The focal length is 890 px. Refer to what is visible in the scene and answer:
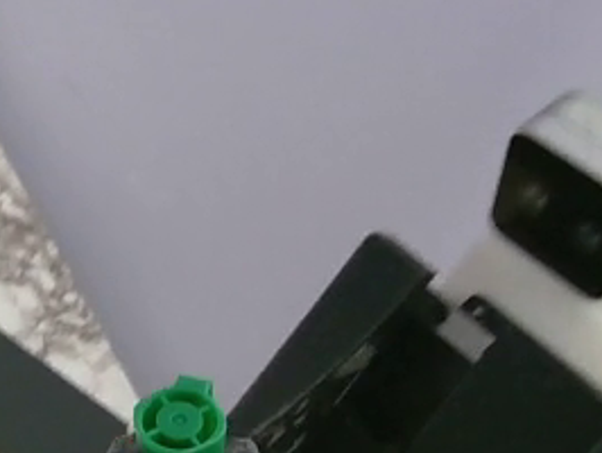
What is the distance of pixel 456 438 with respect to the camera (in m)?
0.233

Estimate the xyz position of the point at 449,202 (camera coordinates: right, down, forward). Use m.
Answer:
(0.122, -0.018, 0.756)

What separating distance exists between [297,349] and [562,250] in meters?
0.075

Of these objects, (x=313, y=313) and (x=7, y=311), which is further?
(x=7, y=311)

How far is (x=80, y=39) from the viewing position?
0.823 meters

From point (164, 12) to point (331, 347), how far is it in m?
0.617

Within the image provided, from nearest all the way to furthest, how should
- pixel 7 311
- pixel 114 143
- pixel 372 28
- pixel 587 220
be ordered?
pixel 587 220 → pixel 7 311 → pixel 372 28 → pixel 114 143

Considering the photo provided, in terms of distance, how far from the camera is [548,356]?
23.3 centimetres

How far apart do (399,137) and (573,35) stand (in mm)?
151

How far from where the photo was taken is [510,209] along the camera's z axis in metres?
0.249

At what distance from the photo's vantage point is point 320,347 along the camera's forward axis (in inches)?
9.40

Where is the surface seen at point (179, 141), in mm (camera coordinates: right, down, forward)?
(-110, -75, 811)

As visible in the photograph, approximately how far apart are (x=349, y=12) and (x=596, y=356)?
56.3cm

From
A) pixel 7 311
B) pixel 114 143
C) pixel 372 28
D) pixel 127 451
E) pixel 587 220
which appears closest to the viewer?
pixel 127 451

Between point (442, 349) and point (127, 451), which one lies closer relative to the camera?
point (127, 451)

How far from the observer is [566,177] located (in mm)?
230

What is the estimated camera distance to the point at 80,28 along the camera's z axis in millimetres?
822

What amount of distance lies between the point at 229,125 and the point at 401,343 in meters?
0.565

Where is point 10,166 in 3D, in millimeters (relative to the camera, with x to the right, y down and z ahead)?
(-280, -57, 849)

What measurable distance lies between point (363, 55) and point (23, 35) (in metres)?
0.319

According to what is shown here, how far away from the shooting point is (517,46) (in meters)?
0.729

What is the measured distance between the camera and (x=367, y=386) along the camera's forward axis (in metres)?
0.253

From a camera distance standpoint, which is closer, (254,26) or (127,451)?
(127,451)
